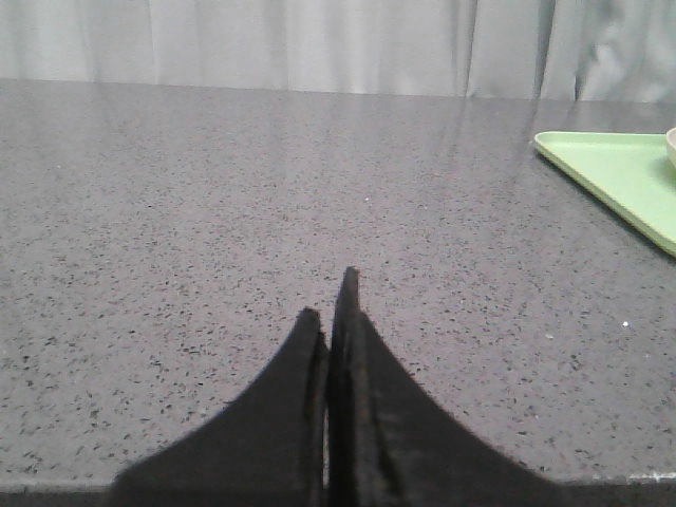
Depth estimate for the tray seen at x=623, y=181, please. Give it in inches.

Close to 17.6 in.

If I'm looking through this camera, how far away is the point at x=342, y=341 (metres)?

0.104 m or so.

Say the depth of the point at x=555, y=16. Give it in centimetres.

Approximately 72.6 cm.

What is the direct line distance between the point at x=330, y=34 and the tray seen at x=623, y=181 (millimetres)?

~445 mm

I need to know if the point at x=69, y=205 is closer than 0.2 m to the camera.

No.

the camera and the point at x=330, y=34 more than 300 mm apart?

Yes.

